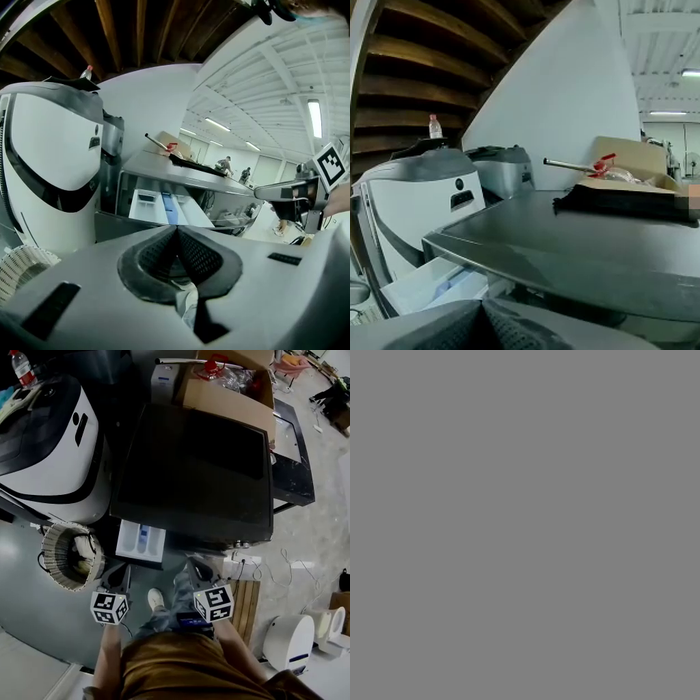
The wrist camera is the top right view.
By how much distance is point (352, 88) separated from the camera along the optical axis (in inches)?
27.33

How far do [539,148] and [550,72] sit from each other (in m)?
0.684

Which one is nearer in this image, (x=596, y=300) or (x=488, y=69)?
(x=596, y=300)

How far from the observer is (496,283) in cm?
18.2

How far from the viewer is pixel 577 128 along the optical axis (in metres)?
1.488

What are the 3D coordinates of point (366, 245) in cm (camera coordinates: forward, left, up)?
(62.2, 87.6, -35.5)

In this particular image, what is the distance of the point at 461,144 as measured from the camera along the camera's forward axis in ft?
6.392

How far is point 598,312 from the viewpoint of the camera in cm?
12.4

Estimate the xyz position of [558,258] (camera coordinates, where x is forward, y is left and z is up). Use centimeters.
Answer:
(20.4, -4.7, -10.6)

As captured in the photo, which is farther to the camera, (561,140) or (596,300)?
(561,140)

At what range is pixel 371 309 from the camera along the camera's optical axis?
0.440 m

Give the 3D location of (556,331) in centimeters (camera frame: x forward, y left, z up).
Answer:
(5.8, -1.9, -7.0)

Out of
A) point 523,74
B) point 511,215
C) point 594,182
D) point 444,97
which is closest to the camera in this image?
point 511,215

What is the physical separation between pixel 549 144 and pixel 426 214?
127.4cm

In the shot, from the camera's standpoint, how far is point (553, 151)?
5.203ft

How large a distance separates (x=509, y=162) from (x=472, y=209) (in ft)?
1.730

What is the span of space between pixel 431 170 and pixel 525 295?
0.574 meters

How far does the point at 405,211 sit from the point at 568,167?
2.672 ft

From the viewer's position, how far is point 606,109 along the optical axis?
1.384 metres

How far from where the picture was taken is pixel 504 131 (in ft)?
5.655

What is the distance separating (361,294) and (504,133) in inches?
67.57

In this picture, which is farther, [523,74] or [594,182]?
[523,74]

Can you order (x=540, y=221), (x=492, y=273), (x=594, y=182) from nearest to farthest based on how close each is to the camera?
(x=492, y=273), (x=540, y=221), (x=594, y=182)
